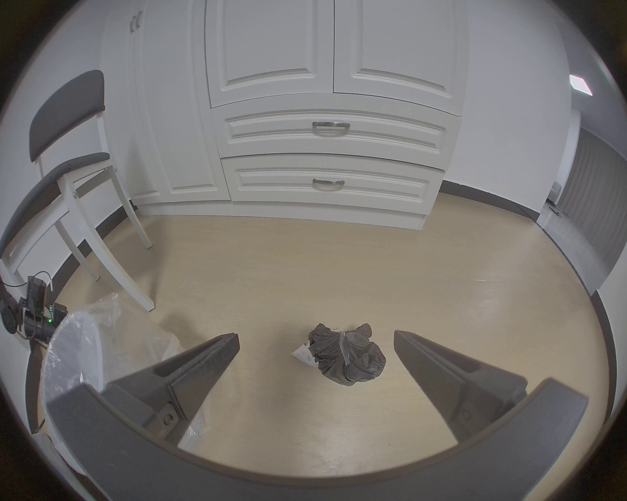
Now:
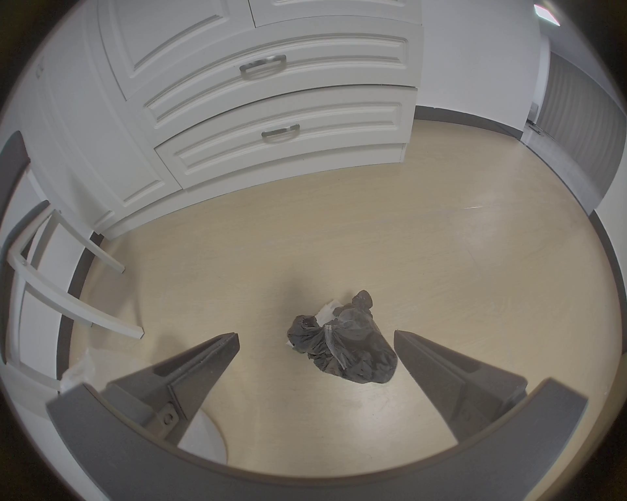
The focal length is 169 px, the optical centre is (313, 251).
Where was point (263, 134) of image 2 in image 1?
[313, 180]
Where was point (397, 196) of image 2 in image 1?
[409, 258]
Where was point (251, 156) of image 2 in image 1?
[298, 194]
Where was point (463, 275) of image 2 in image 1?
[451, 335]
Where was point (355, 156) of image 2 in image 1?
[381, 217]
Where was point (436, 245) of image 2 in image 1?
[433, 306]
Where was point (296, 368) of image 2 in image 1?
[293, 377]
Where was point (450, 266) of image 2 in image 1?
[441, 325]
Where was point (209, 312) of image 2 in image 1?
[227, 310]
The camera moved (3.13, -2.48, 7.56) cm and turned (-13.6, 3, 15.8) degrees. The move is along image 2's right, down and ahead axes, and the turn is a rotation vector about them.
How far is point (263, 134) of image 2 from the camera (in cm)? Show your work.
Match in image 1: (313, 180)
Lens distortion: too large to triangulate
Estimated depth ≈ 40.4 cm
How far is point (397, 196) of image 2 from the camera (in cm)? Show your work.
Match in image 1: (409, 258)
Lens distortion: too large to triangulate
Estimated depth ≈ 43.6 cm
